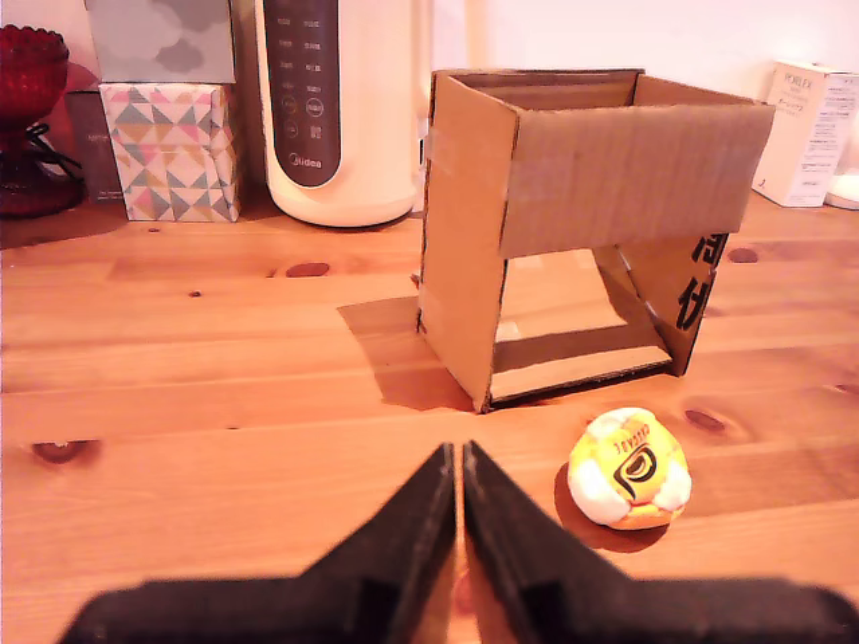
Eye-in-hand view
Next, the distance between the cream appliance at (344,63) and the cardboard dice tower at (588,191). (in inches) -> 11.4
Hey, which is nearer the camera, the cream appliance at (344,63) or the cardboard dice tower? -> cardboard dice tower
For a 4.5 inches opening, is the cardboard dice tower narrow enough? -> No.
